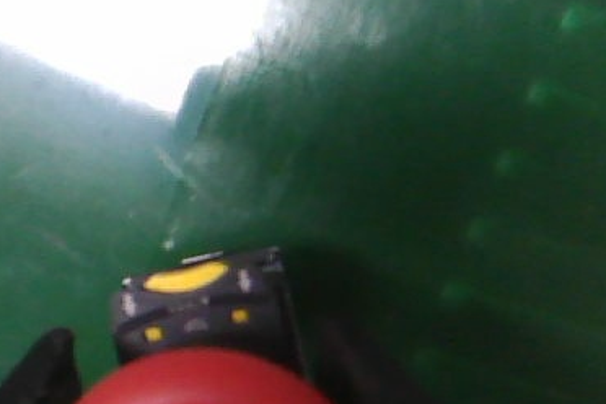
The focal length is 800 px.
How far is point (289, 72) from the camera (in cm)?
16.7
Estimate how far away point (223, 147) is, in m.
0.17
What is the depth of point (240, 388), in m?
0.09
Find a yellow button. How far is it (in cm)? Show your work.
Position in the image: (194, 277)
Opposite edges: (148, 288), (227, 269)
Apparent span = sqrt((227 - 148)**2 + (288 - 269)**2) = 81 px
Physical span ~ 1.1 cm
Distance = focal length * physical span / apparent span = 800 * 1.1 / 81 = 10.9 cm
